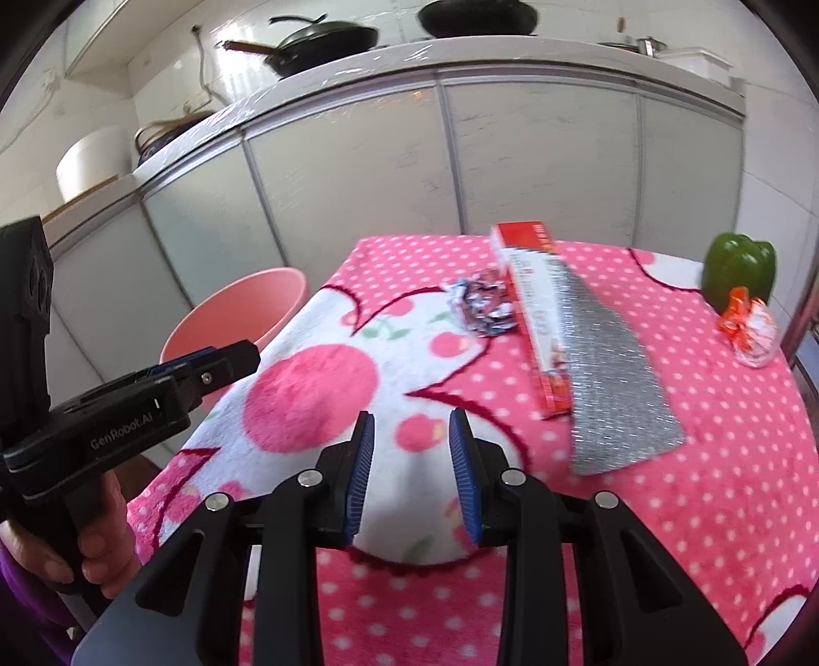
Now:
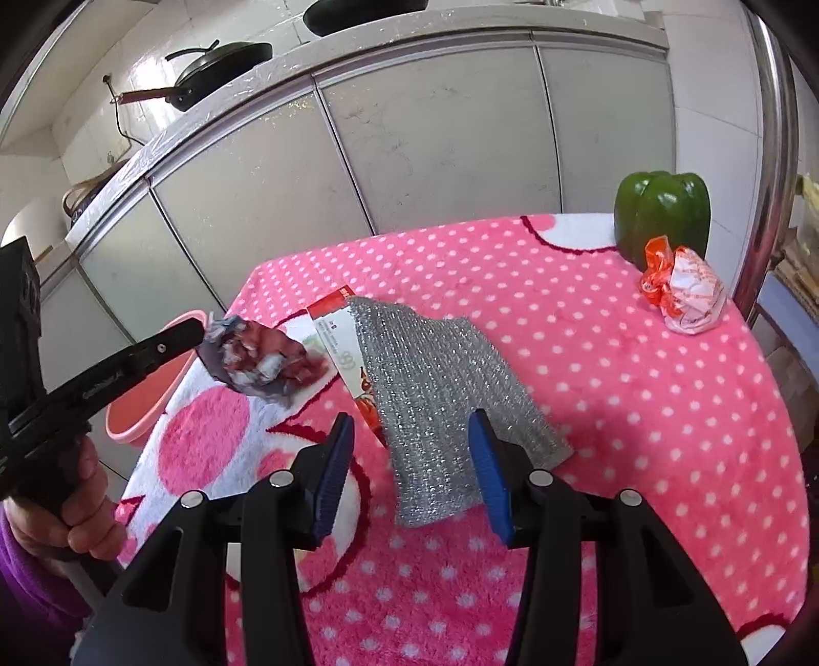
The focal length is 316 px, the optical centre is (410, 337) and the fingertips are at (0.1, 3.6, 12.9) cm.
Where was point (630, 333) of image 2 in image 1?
[712, 358]
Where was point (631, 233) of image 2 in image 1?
[716, 281]
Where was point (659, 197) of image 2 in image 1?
[743, 256]
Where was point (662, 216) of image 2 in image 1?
[743, 272]
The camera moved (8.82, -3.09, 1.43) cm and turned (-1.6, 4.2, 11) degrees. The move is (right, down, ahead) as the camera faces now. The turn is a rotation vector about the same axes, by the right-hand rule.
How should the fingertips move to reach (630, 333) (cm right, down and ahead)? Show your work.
Same point in image 1: (712, 358)
Lens distortion: too large to triangulate
Depth by eye ≈ 17.0 cm
Right of the camera ≈ 14.4 cm
Down from the camera ≈ -0.3 cm
From the fingertips = (right, down, depth) - fingertips = (14.4, -0.3, 17.0) - (0.1, 3.6, 12.9) = (14.3, -3.9, 4.1) cm
Would the fingertips close on that exact spot? no
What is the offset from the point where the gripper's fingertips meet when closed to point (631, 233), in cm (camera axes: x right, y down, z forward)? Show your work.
Same point in image 1: (716, 281)
Lens distortion: too large to triangulate
Depth by eye ≈ 19.0 cm
Right of the camera ≈ 17.1 cm
Down from the camera ≈ -8.0 cm
From the fingertips = (right, down, depth) - fingertips = (17.1, -8.0, 19.0) - (0.1, 3.6, 12.9) = (17.0, -11.6, 6.1) cm
Would the fingertips close on that exact spot? no
